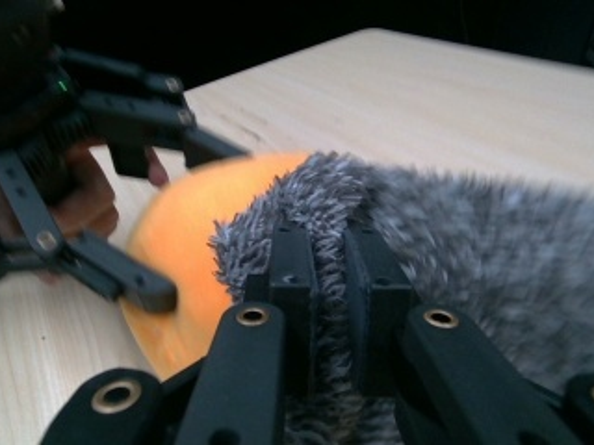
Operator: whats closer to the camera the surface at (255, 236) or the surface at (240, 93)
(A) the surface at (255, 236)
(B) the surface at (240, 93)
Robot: A
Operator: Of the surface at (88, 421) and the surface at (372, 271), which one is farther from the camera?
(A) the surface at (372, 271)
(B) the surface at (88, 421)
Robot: A
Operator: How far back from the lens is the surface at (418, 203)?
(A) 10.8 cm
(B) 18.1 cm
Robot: A
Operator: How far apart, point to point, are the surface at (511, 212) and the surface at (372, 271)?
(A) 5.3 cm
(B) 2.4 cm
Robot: A
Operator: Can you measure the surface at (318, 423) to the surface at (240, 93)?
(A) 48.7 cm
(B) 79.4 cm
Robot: A
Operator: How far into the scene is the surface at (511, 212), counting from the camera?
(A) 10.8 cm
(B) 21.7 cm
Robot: A
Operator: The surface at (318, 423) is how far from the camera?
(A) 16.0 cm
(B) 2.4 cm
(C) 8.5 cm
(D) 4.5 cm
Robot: C
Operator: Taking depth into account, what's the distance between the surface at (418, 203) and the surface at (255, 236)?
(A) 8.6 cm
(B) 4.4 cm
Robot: B
